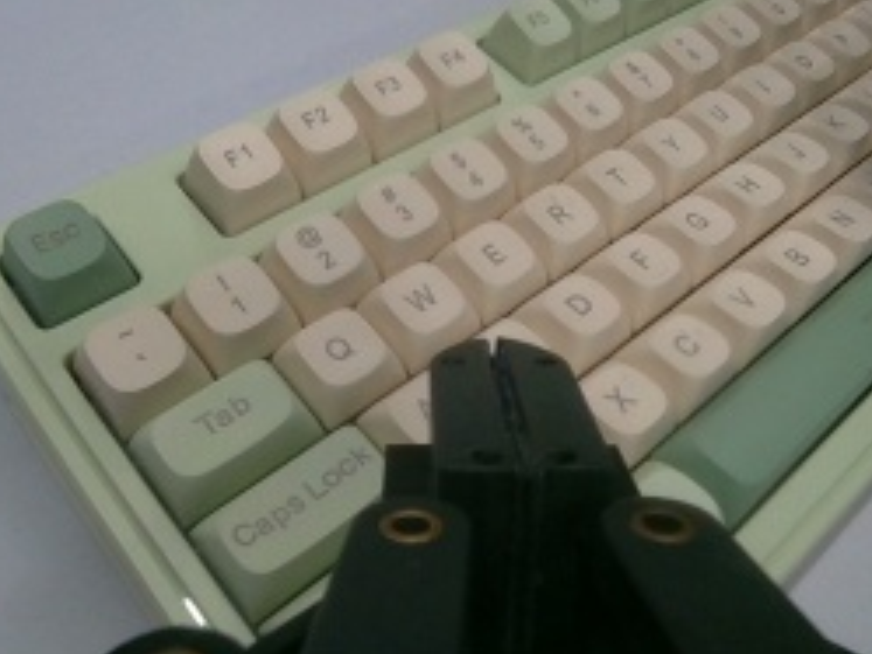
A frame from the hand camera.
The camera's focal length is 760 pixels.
- estimated width of the green Esc key: 0.8 in.
